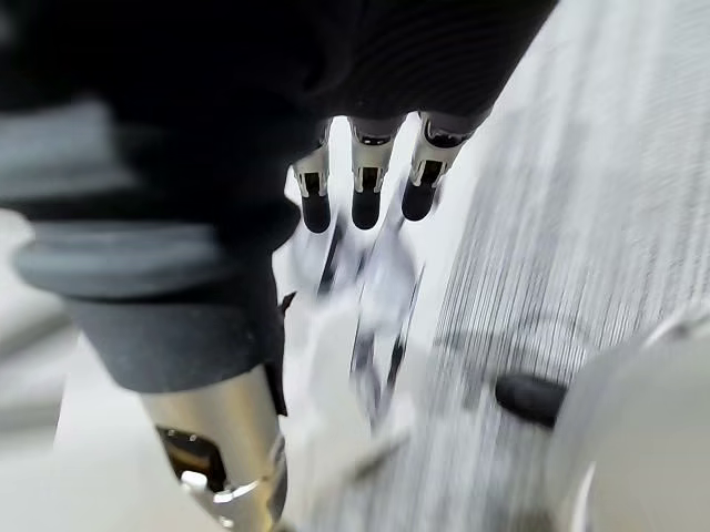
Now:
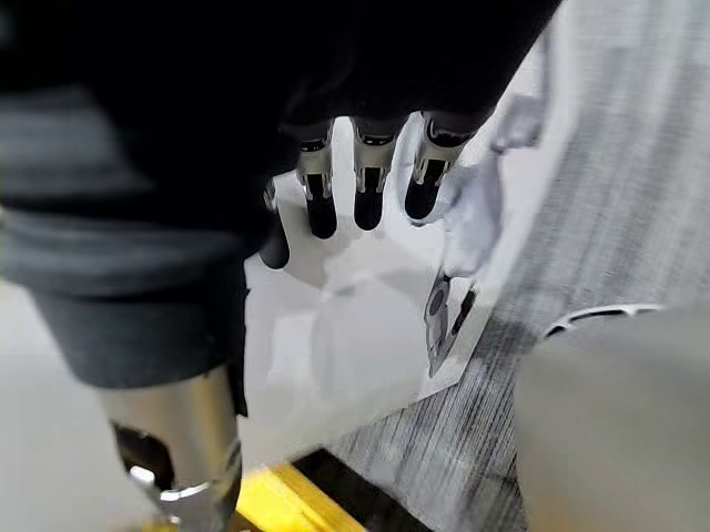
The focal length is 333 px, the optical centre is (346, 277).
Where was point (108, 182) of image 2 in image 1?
on the gripper
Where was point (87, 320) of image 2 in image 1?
on the gripper
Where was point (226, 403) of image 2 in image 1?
on the gripper
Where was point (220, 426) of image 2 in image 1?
on the gripper
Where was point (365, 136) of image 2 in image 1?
on the gripper
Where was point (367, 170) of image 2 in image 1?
on the gripper
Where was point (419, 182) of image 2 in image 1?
on the gripper
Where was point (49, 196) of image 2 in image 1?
on the gripper
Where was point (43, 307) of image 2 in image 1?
on the gripper
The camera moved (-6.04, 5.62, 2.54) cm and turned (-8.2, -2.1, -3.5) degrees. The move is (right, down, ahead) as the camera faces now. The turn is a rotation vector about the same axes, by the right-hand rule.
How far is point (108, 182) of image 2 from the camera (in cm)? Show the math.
Same point in image 1: it moves with the camera, so can't triangulate
Depth by eye: about 4.3 cm
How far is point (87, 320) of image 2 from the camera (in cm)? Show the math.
Same point in image 1: it moves with the camera, so can't triangulate
Depth by eye: about 5.0 cm
